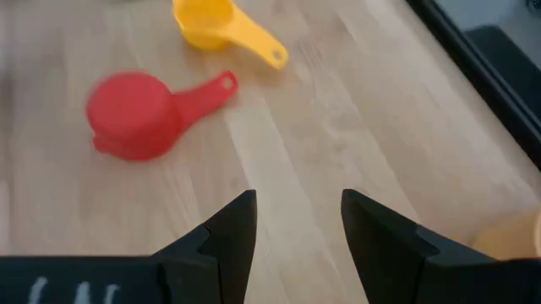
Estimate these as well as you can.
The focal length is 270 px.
Q1. Suppose the yellow cup was the goal and the gripper had been traveling to the right as the camera sees it. Has it stopped short or overshot?
A1. Overshot

Q2. Suppose the yellow cup stays put and the gripper edges left from the camera's view. Does the gap between them shrink?
A2. Yes

Q3. Is 'go left' good advice for getting the gripper to the handle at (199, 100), judging by the camera view?
A3. Yes

Q4. Going from the bottom of the image toward the top, which do you get to later: the yellow cup or the handle?
A4. The yellow cup

